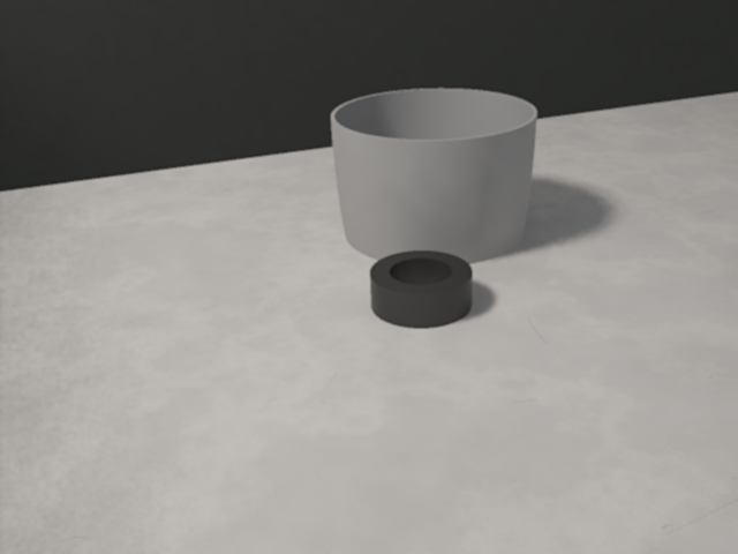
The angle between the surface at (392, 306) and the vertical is 0°.
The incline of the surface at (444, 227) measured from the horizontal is 85°.
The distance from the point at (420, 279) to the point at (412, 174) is 0.056 m.
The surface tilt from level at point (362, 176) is 88°.
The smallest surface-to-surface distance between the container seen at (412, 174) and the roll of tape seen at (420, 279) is 0.017 m.
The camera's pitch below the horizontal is 26°.
